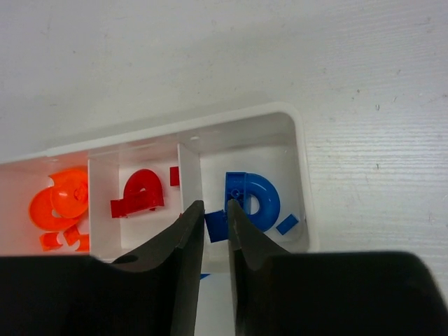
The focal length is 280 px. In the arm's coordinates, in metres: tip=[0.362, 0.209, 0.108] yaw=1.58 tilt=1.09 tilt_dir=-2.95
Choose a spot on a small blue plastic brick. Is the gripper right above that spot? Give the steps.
Small blue plastic brick: at (288, 223)
Going straight down, the gripper lands at: (251, 210)
Error right in the picture ~ 0.030 m
Error up in the picture ~ -0.010 m
Picture right, in the arm's axes = (cos(yaw), sin(yaw)) = (cos(1.58), sin(1.58)) = (-0.009, 1.000)
Picture up, in the arm's axes = (-sin(yaw), cos(yaw)) = (-1.000, -0.009)
Move = error right * picture right + error up * picture up = 0.030 * (-0.009, 1.000) + (-0.010) * (-1.000, -0.009) = (0.010, 0.030) m
New position = tip + move = (0.362, 0.209) + (0.010, 0.030) = (0.372, 0.239) m
Distance to move = sqrt(0.010**2 + 0.030**2) = 0.032 m
Lined up (within 0.02 m)? 0.032 >= 0.02, so no
